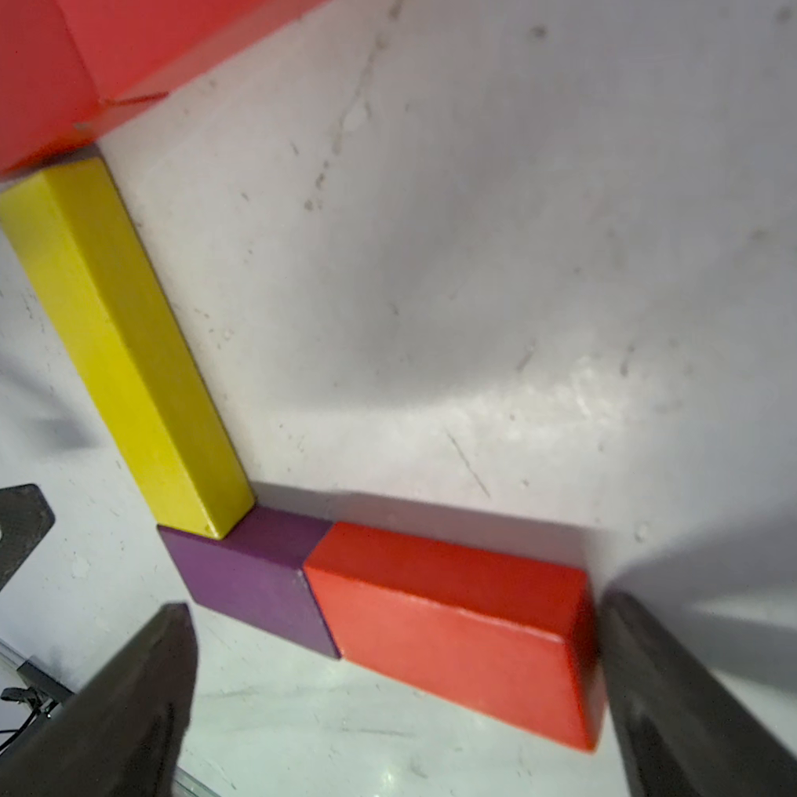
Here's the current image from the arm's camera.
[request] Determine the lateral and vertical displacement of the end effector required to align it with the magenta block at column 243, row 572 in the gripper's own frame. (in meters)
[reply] 0.039 meters to the left, 0.024 meters down
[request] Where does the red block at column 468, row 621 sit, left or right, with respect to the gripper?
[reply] Right
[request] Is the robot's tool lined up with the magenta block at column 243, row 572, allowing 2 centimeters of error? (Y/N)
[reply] N
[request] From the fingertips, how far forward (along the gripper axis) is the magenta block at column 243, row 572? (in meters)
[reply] 0.032 meters
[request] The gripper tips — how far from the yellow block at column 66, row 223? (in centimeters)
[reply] 10.1 centimeters
